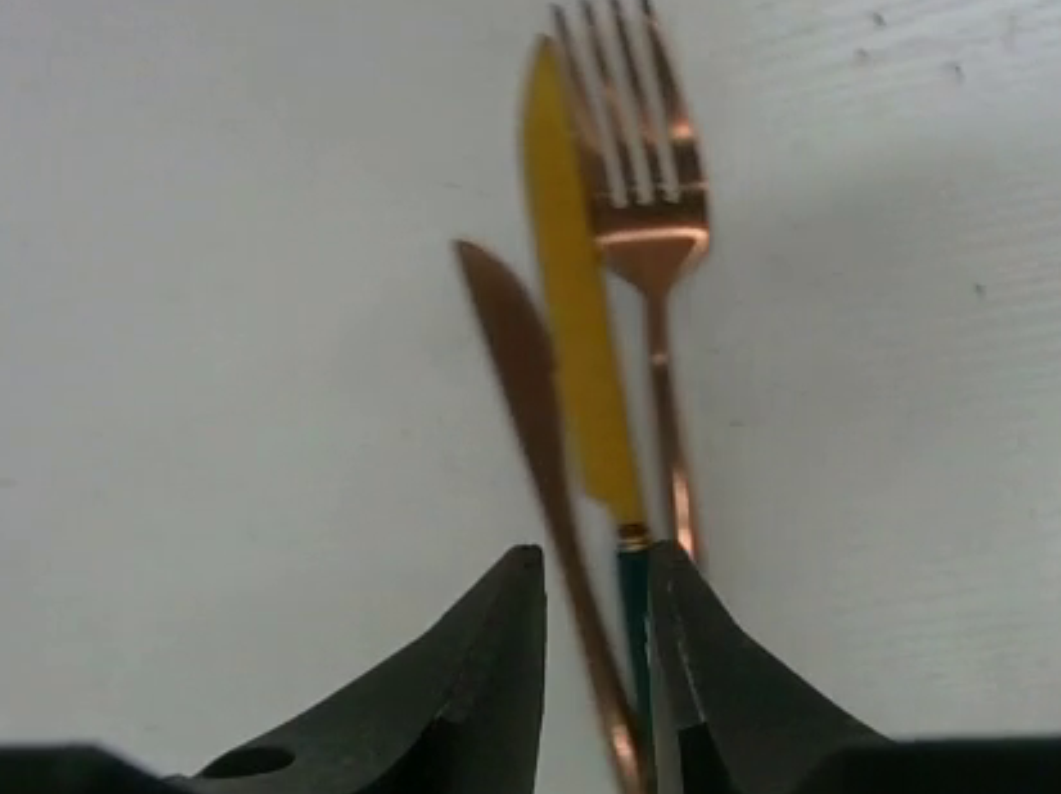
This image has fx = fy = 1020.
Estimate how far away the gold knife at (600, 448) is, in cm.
24.0
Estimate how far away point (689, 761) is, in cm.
7.7
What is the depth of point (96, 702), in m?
0.30
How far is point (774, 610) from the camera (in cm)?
24.2
